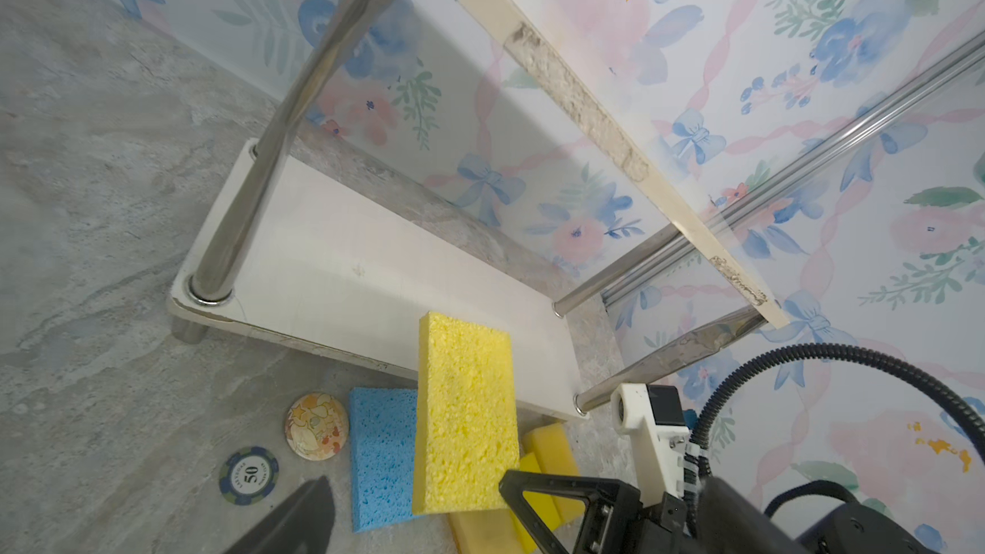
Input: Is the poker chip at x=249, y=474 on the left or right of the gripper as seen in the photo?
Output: Left.
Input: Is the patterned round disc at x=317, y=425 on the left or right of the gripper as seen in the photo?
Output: Left.
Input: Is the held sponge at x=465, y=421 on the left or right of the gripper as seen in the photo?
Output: Left.
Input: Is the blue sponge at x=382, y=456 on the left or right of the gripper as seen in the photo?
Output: Left.
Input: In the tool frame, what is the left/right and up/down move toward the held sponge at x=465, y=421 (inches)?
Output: 1.2 in left, 4.3 in down.
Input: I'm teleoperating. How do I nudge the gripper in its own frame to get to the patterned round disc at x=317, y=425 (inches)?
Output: 6.9 in left, 7.0 in down, 7.7 in forward.
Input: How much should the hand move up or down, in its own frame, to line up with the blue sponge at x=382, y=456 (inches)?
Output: 8.6 in down.
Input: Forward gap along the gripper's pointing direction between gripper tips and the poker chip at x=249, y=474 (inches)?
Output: 5.7 in.
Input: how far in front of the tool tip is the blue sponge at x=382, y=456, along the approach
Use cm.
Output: 19.9 cm.
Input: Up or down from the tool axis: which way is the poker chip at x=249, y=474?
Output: Down.
